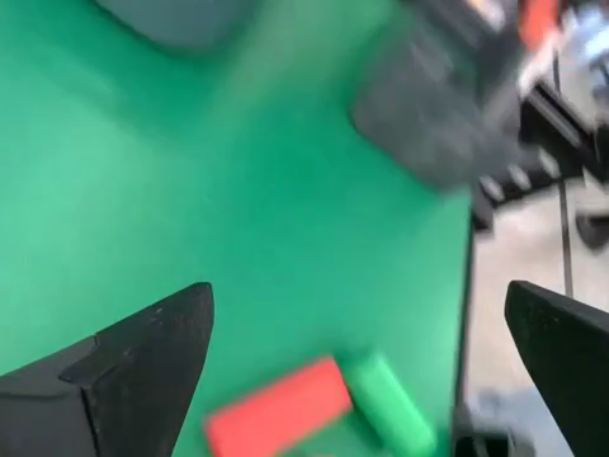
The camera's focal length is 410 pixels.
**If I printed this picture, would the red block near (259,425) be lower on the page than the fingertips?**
yes

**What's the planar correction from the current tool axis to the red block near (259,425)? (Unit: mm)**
left by 38mm, then down by 94mm

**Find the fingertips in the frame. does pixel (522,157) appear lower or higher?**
higher

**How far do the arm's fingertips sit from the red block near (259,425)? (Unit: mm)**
114mm

